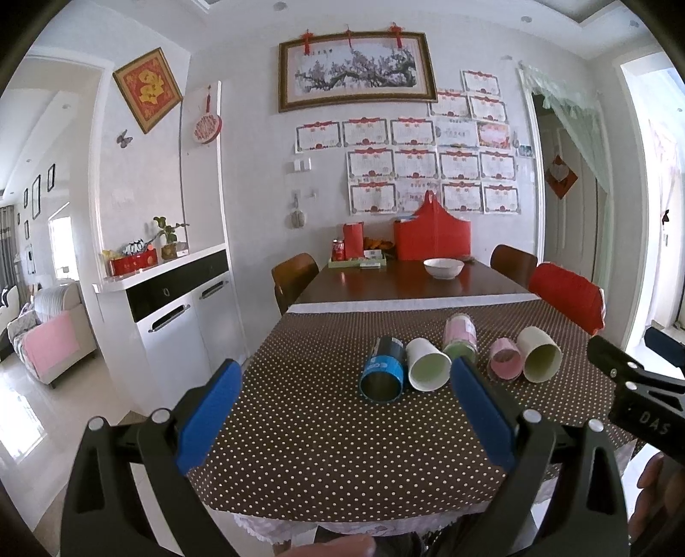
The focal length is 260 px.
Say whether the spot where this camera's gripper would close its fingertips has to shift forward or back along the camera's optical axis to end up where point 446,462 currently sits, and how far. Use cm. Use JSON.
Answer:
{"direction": "forward", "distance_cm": 12.3}

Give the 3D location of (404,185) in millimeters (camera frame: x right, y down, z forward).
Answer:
(350, -591, 1441)

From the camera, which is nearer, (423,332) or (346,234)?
(423,332)

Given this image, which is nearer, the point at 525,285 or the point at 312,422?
the point at 312,422

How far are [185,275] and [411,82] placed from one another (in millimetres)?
1720

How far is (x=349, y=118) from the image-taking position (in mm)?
1347

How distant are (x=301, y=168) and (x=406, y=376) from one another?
1403 mm

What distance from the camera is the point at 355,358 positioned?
1.694 ft

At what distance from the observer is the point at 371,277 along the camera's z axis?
108.5 centimetres

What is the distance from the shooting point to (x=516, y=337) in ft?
1.665

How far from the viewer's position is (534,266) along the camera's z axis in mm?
951

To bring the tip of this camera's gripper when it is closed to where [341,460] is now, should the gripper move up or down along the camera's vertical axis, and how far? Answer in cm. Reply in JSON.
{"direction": "down", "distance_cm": 18.2}

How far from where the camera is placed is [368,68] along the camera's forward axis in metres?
1.216

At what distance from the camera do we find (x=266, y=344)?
1.923ft

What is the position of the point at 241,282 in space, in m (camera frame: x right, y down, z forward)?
(-0.709, -0.025, 1.715)

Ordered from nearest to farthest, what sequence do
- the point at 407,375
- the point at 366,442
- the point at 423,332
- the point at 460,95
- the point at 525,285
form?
the point at 366,442, the point at 407,375, the point at 423,332, the point at 525,285, the point at 460,95

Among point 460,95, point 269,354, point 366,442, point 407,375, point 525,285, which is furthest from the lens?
point 460,95

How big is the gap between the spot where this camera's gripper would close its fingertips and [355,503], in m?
0.220

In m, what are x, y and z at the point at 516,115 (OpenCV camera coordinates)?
(1.146, -1.137, 1.189)

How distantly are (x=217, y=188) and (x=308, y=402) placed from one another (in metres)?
1.597

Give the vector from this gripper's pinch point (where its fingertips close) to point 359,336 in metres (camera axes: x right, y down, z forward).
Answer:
(0.035, 0.081, 0.477)

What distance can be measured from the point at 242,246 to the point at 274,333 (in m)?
1.186

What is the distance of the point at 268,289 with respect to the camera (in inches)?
67.17

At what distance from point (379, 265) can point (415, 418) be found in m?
0.970

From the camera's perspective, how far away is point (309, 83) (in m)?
1.279

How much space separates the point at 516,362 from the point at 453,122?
1.497 meters

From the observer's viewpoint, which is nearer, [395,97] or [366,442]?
[366,442]
